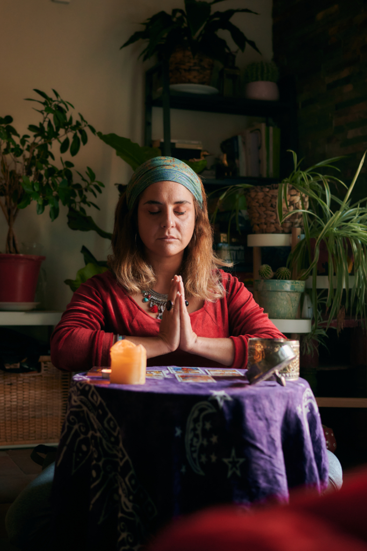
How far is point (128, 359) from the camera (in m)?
1.476
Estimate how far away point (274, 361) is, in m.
1.532
